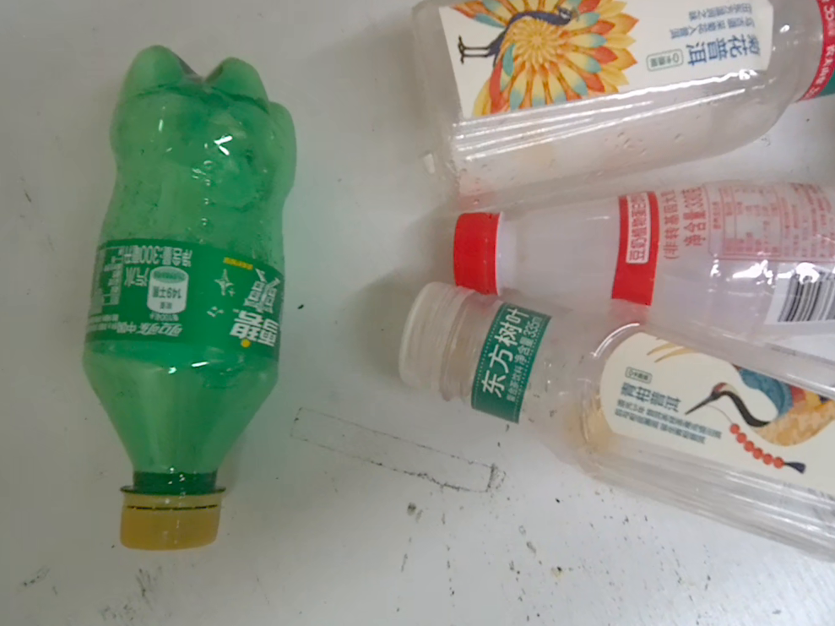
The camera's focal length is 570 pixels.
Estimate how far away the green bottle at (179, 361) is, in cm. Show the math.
True span ≈ 15.6 cm
Edge pixels: (157, 549), (216, 67)
Span in pixels = √((216 − 157)² + (549 − 67)²) = 486 px
Depth = focal length × true span ÷ span in pixels = 570 × 15.6 ÷ 486 = 18.3 cm
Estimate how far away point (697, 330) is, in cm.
18.5
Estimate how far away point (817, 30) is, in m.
0.207
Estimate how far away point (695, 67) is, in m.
0.189
